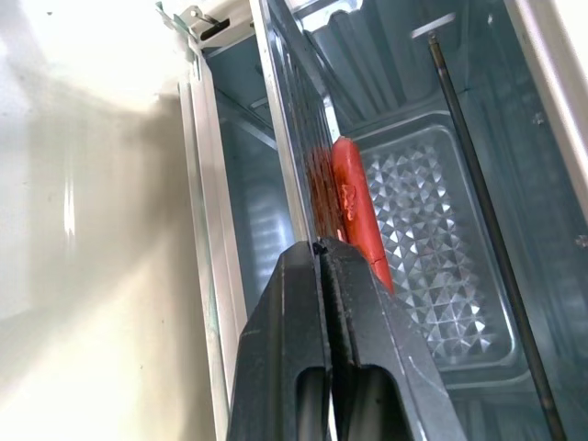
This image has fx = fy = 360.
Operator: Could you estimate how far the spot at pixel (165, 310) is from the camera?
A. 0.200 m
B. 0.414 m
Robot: A
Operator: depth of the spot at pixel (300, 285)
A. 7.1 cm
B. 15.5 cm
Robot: A
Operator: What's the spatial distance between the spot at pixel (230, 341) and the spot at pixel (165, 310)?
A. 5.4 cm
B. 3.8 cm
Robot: A
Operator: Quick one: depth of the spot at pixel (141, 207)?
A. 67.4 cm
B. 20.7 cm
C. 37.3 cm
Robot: B
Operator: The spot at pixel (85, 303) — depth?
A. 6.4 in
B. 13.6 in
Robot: A
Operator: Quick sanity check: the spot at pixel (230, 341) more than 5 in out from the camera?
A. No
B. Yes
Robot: B
